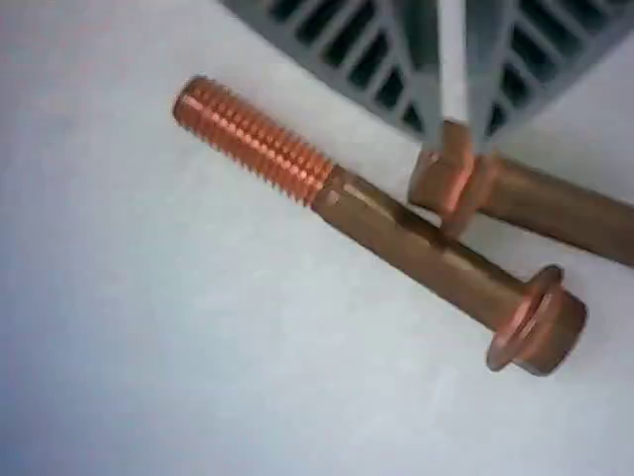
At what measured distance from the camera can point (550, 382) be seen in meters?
0.161

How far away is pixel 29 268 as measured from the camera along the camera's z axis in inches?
6.83

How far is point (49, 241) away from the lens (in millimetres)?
177

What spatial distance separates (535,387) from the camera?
0.526 ft
